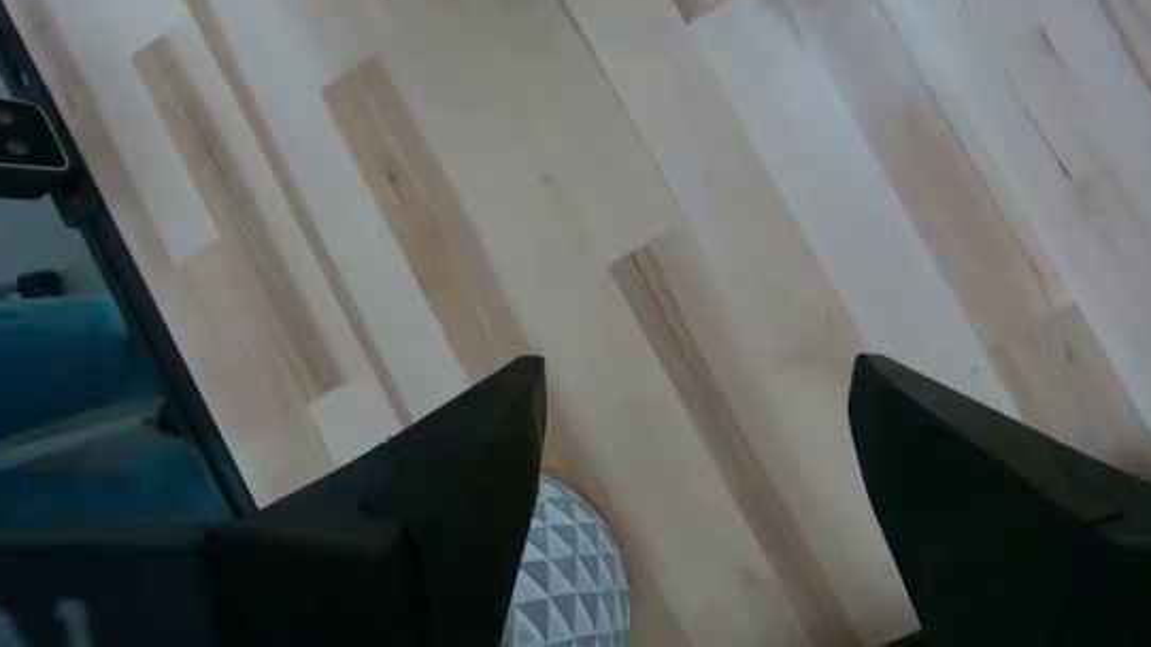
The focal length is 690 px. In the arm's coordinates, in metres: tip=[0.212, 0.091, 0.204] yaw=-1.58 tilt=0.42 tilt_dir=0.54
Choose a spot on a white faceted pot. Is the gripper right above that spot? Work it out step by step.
White faceted pot: at (571, 594)
Spot straight below the gripper: (768, 308)
Offset right in the image ≈ -0.069 m
Offset up in the image ≈ -0.106 m
Image right, in the arm's axes = (cos(yaw), sin(yaw)) = (cos(-1.58), sin(-1.58)) = (-0.009, -1.000)
Image up, in the arm's axes = (-sin(yaw), cos(yaw)) = (1.000, -0.009)
Move = offset right · image right + offset up · image up = -0.069 · (-0.009, -1.000) + (-0.106) · (1.000, -0.009) = (-0.105, 0.070) m
Goal = tip + move = (0.212, 0.091) + (-0.105, 0.070) = (0.107, 0.161) m
Length of the move = √((-0.105)² + 0.070²) = 0.126 m
Lined up (within 0.02 m)? 0.126 ≥ 0.02, so no
